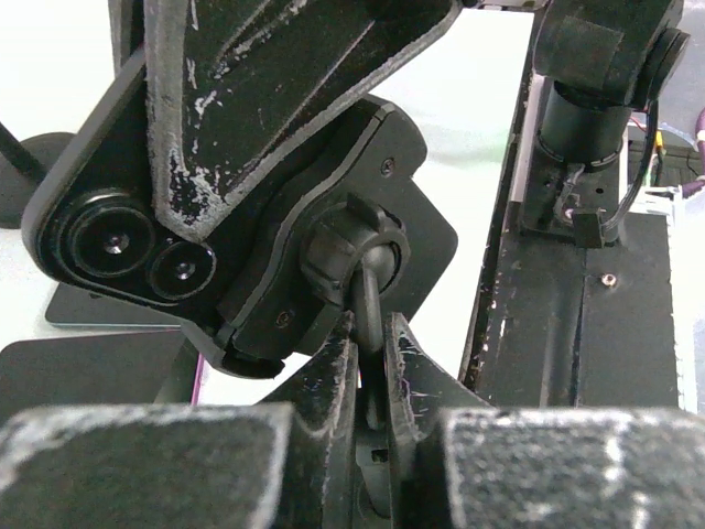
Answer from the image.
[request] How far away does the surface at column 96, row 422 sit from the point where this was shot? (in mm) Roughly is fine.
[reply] 35 mm
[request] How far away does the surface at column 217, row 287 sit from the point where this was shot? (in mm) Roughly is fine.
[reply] 123 mm
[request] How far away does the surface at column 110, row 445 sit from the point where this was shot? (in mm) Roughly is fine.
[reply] 33 mm
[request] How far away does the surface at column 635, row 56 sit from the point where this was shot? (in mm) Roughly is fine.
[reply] 265 mm
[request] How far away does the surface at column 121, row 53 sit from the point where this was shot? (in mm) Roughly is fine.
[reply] 96 mm
